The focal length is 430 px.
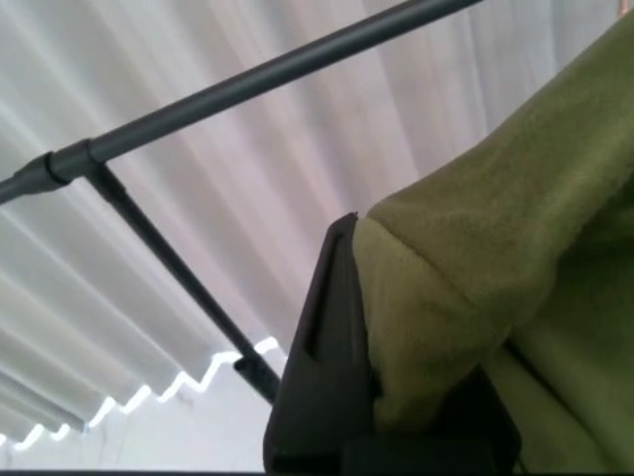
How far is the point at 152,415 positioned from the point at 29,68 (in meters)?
1.239

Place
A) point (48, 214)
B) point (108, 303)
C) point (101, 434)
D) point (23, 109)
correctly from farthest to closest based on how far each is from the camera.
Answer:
point (101, 434)
point (108, 303)
point (48, 214)
point (23, 109)

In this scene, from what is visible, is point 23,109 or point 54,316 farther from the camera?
point 54,316

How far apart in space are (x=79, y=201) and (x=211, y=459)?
909mm

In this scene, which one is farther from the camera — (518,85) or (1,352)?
(1,352)

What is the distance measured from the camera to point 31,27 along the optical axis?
2.942 feet

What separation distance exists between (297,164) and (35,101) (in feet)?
2.085

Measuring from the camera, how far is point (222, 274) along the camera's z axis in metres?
1.351

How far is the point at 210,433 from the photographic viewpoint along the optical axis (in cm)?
146.5

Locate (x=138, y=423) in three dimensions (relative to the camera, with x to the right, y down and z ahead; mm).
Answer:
(-671, 699, 1609)

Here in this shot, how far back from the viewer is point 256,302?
143.4cm

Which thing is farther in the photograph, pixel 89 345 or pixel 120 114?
pixel 89 345

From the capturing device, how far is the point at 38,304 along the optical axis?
1.384 m

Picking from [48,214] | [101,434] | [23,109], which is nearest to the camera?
[23,109]

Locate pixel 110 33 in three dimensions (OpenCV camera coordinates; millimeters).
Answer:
(-441, -438, 918)

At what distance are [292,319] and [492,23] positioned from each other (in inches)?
41.73

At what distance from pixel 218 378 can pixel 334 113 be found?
1096mm

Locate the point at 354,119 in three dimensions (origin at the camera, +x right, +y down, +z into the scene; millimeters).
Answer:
(98, -300, 1078)

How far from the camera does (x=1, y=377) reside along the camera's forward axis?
153.3 centimetres

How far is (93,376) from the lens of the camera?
1.598m

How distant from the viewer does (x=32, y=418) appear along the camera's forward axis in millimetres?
1671

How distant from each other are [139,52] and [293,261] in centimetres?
71.3

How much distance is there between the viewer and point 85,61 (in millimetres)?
949
